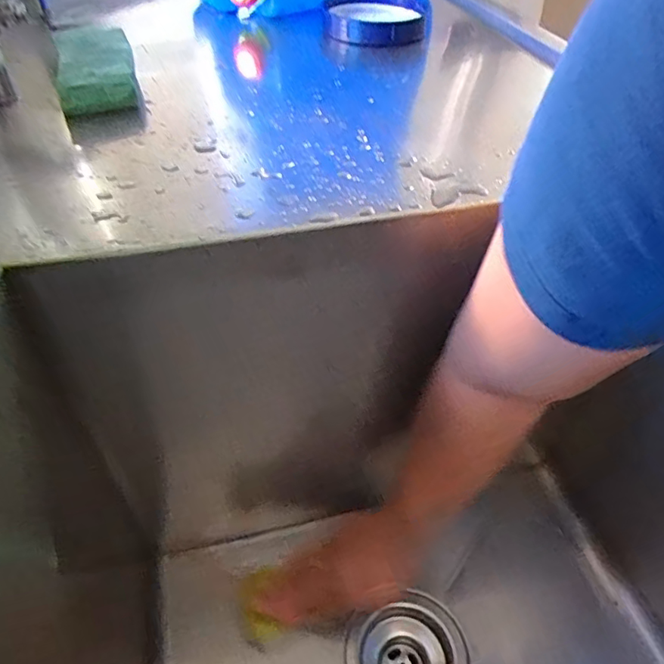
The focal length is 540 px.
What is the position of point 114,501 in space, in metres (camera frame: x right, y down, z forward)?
(-0.211, 0.164, 0.525)

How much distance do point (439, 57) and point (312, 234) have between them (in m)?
0.923

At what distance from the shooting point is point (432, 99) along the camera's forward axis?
3.868ft

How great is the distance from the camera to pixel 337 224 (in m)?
0.339

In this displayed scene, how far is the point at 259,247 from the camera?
0.331 meters

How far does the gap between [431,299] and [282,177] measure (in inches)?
5.59

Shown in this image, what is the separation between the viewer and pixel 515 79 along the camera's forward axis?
1281 millimetres

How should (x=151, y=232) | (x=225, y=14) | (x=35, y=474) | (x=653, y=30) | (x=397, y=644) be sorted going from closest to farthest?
(x=653, y=30)
(x=151, y=232)
(x=35, y=474)
(x=397, y=644)
(x=225, y=14)

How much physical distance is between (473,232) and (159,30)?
0.645m

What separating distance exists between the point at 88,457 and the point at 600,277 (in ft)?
1.458

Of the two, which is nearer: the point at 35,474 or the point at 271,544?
the point at 35,474

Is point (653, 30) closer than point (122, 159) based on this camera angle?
Yes

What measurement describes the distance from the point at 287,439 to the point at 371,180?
0.318m

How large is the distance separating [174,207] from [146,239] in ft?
0.120

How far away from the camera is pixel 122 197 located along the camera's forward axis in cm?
35.5

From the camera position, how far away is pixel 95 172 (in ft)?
1.240

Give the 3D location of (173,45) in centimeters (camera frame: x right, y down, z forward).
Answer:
(-24.9, -45.0, 84.8)

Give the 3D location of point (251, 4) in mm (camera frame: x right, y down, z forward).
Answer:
(-95, -385, 635)

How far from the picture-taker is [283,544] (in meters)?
0.571

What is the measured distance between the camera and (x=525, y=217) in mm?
228

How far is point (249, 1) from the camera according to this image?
62.3 centimetres

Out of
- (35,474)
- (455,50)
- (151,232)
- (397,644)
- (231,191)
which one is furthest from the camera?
(455,50)

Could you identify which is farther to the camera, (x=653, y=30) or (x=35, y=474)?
(x=35, y=474)
